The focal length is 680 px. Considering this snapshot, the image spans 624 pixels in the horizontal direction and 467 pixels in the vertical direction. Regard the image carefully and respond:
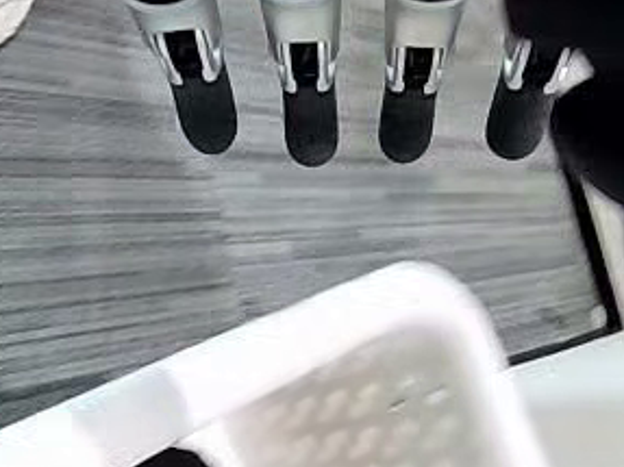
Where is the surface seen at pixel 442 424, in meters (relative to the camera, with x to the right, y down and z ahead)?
(0.050, 0.073, 0.251)

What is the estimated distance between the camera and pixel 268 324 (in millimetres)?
180

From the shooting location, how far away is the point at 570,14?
2.47 inches

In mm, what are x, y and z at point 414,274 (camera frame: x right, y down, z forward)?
(35, 15, 229)

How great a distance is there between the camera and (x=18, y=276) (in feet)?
2.16

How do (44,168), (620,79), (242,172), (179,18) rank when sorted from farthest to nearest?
(242,172)
(44,168)
(179,18)
(620,79)

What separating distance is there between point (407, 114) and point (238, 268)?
653mm

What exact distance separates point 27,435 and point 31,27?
67.5 cm

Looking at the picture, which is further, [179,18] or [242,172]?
[242,172]

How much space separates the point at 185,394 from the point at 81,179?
23.90 inches

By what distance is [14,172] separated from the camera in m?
0.67

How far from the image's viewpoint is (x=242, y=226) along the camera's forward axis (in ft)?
2.73

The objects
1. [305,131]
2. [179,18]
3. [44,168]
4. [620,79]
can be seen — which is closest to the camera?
[620,79]

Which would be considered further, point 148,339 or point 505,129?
point 148,339

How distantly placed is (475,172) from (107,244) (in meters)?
0.71

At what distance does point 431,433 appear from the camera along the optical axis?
10.04 inches

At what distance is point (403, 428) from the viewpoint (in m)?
0.26

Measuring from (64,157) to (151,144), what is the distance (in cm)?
9.9

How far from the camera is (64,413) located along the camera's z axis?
134mm

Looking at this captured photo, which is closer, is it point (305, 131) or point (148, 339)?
point (305, 131)

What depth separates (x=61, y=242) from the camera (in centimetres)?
69.0

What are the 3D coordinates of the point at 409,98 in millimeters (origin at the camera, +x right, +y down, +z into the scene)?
(25, -34, 170)
